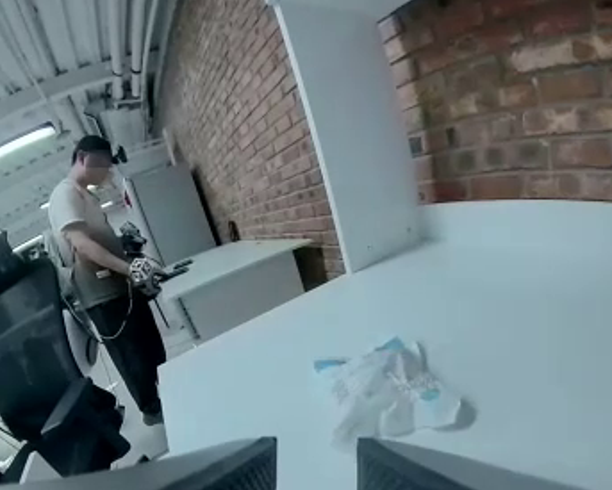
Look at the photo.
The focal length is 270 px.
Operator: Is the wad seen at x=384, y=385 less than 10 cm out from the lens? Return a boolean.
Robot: False
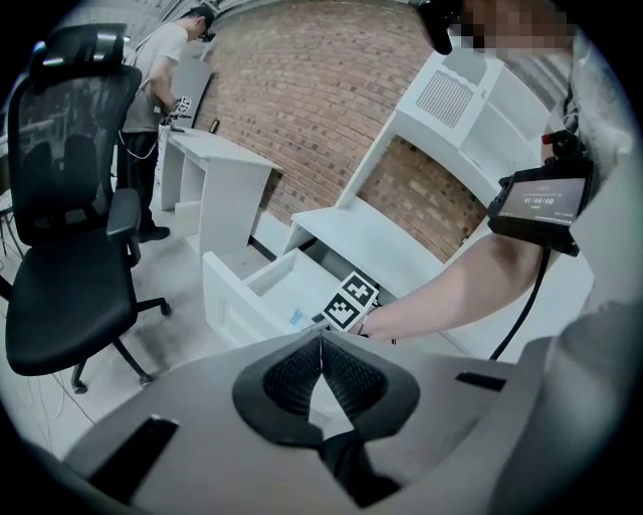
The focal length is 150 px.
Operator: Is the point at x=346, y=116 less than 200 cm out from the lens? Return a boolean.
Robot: True
